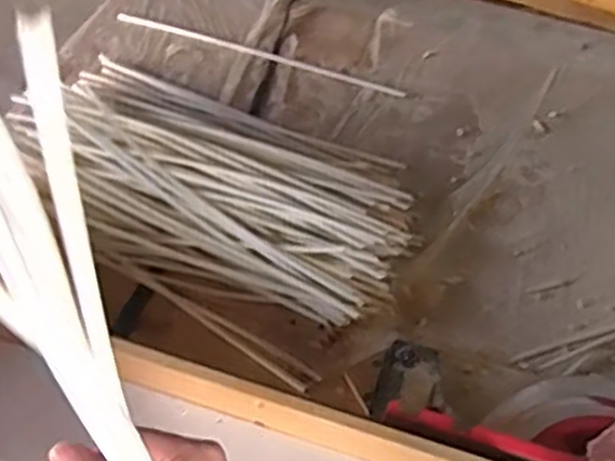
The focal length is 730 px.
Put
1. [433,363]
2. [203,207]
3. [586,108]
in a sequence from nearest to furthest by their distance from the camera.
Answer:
[433,363], [203,207], [586,108]

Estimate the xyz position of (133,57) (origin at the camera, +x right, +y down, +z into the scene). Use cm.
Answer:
(-25.8, -25.6, 108.6)

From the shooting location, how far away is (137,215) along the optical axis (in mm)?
851

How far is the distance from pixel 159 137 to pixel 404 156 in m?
0.327

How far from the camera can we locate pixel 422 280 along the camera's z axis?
0.880 metres

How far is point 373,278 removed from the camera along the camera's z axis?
0.829 m

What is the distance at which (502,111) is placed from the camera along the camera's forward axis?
1063 mm

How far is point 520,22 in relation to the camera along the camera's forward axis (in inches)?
90.86

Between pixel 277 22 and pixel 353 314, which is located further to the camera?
pixel 277 22

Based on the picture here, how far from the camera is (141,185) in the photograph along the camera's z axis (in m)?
0.884

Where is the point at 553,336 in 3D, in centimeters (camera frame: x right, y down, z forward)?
(28.1, 12.1, 82.9)

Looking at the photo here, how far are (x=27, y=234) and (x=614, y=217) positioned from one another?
34.13 inches

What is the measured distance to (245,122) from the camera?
1.002 metres

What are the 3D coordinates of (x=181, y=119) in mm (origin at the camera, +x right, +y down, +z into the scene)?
(-168, -147, 971)

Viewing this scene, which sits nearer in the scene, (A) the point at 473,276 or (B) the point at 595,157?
(A) the point at 473,276

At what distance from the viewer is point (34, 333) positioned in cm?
21.9

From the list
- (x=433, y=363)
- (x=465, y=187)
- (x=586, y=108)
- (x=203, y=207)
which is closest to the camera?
(x=433, y=363)

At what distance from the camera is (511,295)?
2.855ft

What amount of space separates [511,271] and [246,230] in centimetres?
32.7

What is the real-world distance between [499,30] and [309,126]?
147.2 centimetres

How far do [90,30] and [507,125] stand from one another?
65.3 cm

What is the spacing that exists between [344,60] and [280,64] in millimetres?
98

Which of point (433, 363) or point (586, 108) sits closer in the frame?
point (433, 363)
